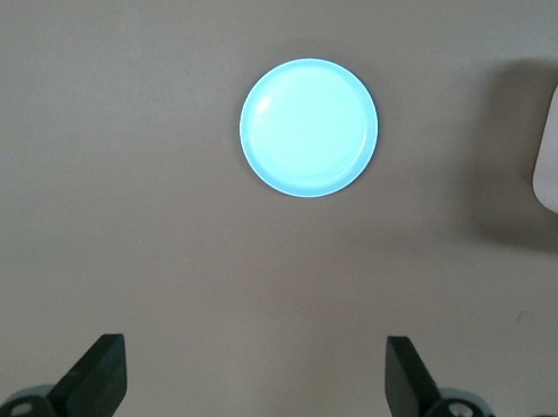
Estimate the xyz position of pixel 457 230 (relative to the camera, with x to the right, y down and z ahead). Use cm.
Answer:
(25.4, 3.1, 62.7)

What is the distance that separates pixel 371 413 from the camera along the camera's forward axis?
68.8cm

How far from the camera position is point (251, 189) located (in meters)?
0.633

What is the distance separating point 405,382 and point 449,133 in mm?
538

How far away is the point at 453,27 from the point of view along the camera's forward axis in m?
0.576

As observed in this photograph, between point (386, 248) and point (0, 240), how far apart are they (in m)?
0.576

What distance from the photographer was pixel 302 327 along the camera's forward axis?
0.668m

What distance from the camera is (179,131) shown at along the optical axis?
0.623 metres

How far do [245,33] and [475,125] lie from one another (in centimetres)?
33.8

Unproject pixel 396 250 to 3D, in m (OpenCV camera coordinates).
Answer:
(0.169, 0.060, 0.638)

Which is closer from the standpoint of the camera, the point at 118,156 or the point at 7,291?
the point at 118,156

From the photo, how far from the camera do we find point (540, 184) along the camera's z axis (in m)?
0.571

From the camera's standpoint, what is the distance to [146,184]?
25.19 inches

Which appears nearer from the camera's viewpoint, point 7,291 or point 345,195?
point 345,195

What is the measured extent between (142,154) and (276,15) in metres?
0.270

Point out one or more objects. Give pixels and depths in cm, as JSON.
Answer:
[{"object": "empty light-blue plate", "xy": [309, 128], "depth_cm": 60.5}]

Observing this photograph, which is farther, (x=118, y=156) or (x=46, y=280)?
(x=46, y=280)

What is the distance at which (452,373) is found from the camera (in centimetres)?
66.9
